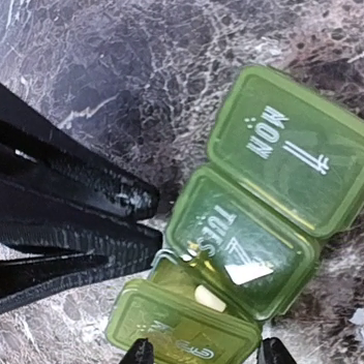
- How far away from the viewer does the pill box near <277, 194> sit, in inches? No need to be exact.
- Depth: 3 inches.
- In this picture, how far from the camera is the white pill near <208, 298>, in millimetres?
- It's roughly 91 millimetres from the lens.
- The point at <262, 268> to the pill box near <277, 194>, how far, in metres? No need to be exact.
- I get 0.02 metres.
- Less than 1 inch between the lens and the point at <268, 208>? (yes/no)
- no
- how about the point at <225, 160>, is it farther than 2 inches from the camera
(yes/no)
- yes
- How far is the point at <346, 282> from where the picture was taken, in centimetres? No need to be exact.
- Close to 9 centimetres.
